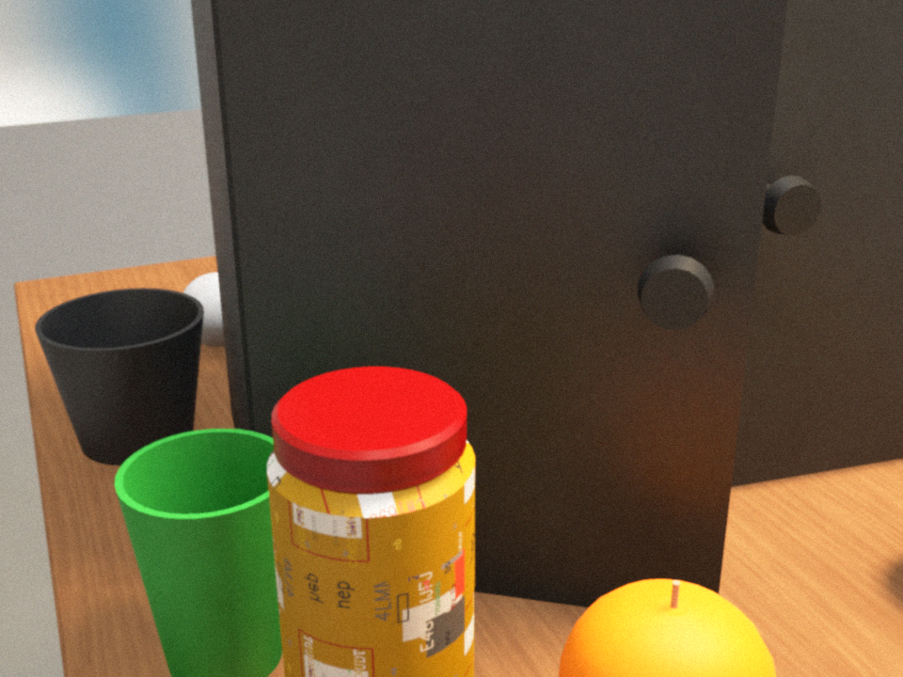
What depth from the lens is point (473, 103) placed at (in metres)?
0.405

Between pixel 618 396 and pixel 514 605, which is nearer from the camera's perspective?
pixel 618 396

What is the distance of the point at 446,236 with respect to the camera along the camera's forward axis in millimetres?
429

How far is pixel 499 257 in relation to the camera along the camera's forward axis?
42.7cm

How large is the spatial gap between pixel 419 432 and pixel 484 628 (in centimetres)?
18.2

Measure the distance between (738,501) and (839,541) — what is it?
5.5 centimetres

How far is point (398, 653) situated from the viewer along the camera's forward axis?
1.122ft

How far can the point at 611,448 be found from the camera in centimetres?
45.0

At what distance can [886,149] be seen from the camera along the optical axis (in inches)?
20.54

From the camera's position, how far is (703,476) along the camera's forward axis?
44.5 centimetres

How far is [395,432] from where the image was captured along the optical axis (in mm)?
327

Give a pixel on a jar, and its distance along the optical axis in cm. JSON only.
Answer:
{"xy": [373, 526], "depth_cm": 32.1}

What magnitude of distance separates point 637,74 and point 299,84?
5.10 inches

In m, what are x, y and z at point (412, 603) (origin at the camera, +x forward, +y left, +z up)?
(0.336, 0.012, -0.083)

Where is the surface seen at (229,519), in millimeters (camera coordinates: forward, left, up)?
(397, 82, -67)

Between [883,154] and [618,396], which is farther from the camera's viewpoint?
[883,154]

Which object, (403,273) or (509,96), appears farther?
(403,273)

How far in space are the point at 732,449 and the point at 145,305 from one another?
370 mm
